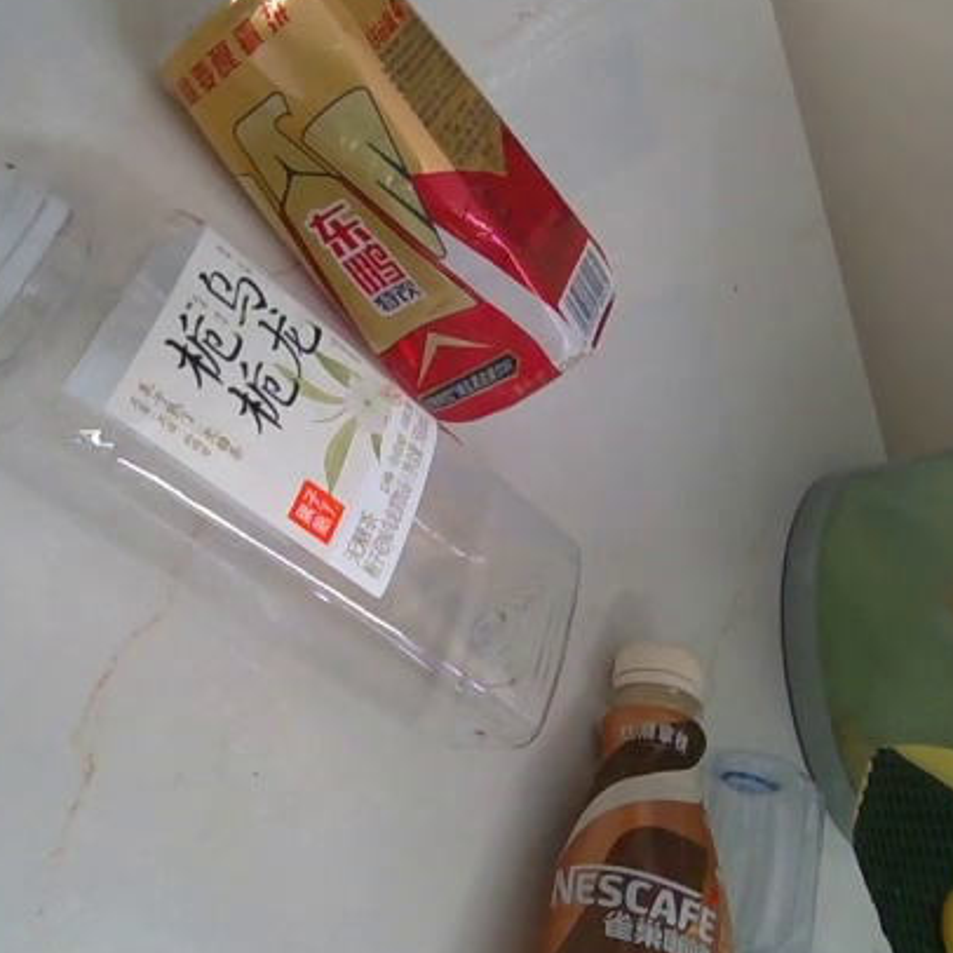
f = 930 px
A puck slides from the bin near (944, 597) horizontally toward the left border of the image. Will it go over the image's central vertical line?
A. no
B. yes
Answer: B. yes
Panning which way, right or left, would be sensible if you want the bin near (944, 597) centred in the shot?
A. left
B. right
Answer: B. right
